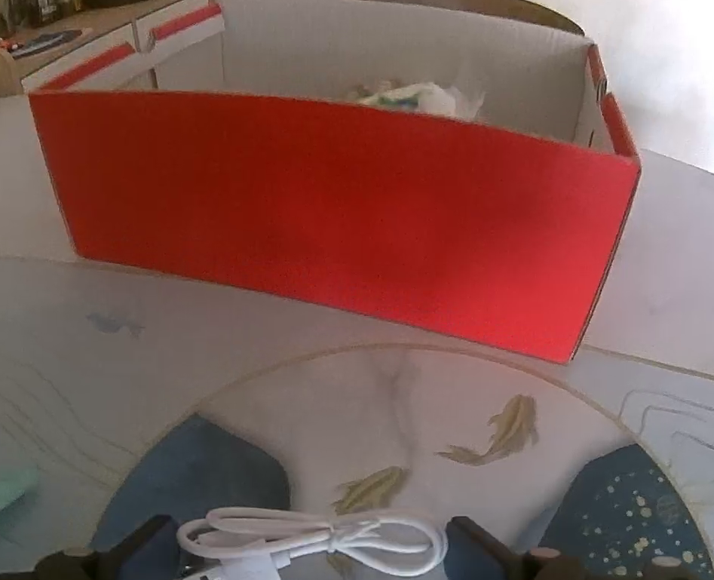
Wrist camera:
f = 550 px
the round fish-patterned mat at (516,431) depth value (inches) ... 8.8
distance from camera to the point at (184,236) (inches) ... 10.7
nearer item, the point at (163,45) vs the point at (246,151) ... point at (246,151)
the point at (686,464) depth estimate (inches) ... 8.3
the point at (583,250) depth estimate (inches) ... 8.2
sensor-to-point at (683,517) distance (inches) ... 7.5
